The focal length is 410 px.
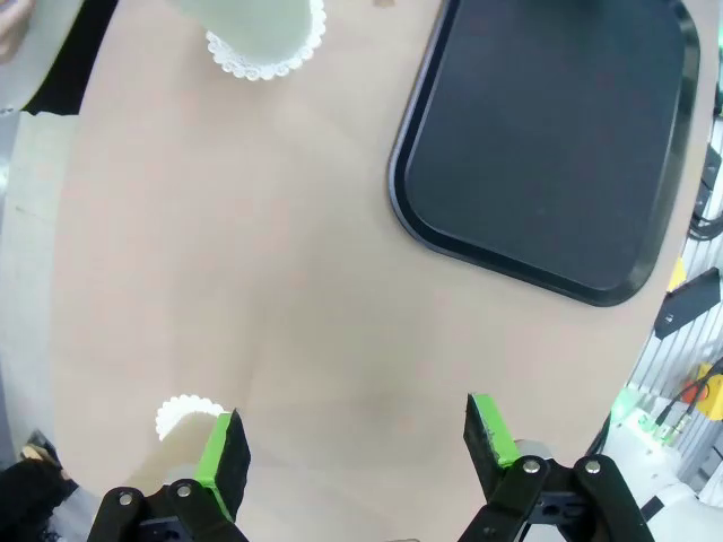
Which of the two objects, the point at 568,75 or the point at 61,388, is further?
the point at 61,388

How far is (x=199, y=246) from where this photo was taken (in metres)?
0.314

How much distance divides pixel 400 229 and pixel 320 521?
0.316 metres

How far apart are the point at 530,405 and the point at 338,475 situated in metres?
0.198

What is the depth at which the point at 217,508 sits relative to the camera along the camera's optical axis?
0.082 m

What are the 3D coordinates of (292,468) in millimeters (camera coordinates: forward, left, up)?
(367, 67, -187)

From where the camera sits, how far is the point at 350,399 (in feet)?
1.145

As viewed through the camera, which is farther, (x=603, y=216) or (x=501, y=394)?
(x=501, y=394)

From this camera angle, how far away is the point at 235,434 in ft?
0.396

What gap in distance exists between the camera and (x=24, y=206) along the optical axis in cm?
116.9

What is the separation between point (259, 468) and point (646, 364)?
0.558 m

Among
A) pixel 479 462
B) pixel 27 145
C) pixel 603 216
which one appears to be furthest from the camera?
pixel 27 145

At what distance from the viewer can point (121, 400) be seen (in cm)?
34.8

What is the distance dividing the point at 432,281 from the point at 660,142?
0.853 feet

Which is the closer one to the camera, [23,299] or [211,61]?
[211,61]

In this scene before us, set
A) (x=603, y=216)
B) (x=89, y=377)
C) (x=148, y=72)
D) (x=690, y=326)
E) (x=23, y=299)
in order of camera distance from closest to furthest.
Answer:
(x=148, y=72) → (x=603, y=216) → (x=89, y=377) → (x=690, y=326) → (x=23, y=299)

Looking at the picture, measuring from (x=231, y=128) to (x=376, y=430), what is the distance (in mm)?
288

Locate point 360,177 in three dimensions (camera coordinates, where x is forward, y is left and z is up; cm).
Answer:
(30.5, 0.0, 7.5)

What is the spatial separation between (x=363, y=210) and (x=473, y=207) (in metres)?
0.087

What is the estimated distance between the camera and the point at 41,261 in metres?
1.220

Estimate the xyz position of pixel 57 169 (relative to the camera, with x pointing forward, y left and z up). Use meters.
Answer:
(1.145, 1.089, 0.384)

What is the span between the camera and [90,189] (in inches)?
11.79

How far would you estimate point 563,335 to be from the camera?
1.113ft
